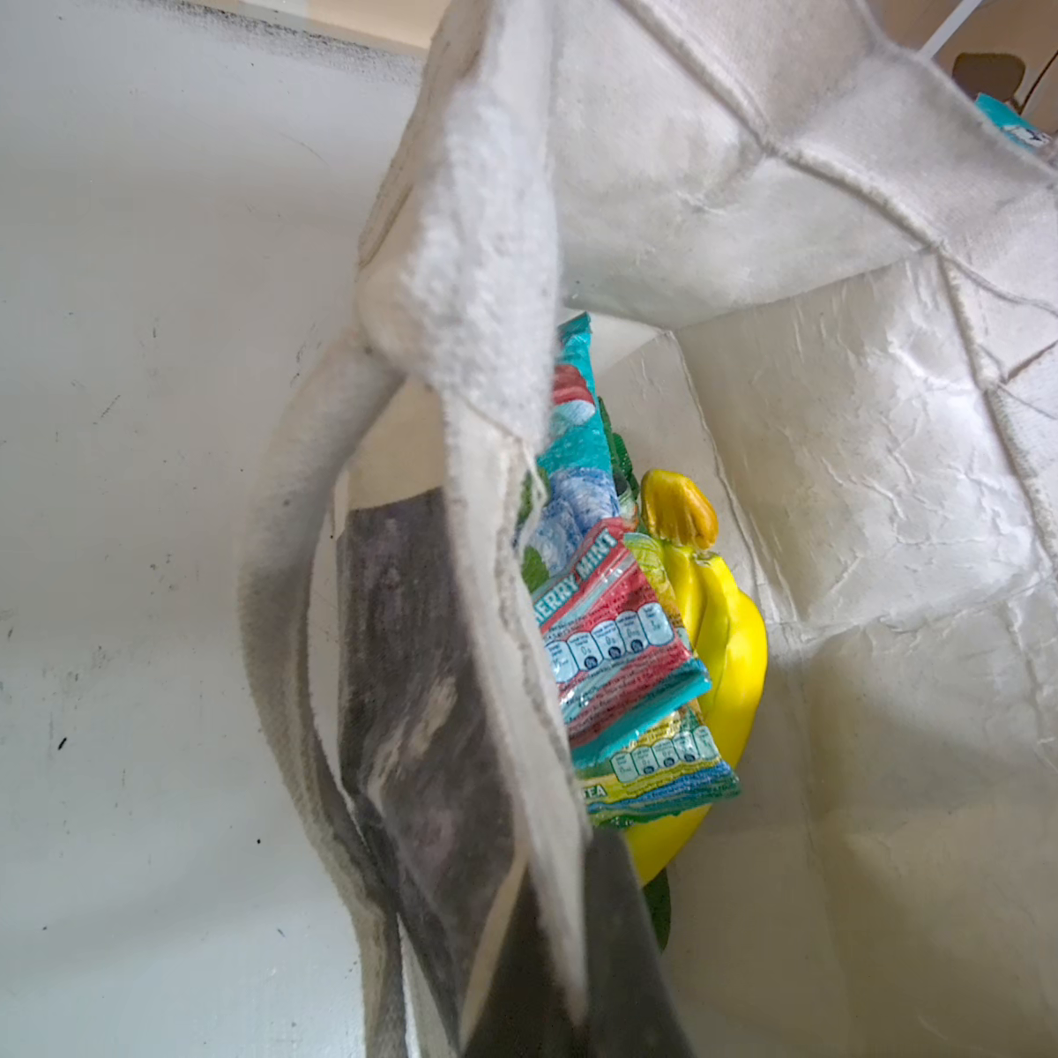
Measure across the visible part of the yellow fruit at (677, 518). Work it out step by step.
True span ≈ 2.9 cm
Opposite edges: (671, 542), (688, 478)
Span in pixels = √((688 - 671)² + (542 - 478)²) = 66 px
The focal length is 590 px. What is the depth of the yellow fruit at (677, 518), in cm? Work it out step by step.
Depth = focal length × true span / span in pixels = 590 × 2.9 / 66 = 25.9 cm
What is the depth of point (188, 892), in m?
0.256
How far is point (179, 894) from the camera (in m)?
0.254
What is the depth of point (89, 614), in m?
0.273
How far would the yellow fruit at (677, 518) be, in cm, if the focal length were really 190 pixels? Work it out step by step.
Depth = focal length × true span / span in pixels = 190 × 2.9 / 66 = 8.3 cm
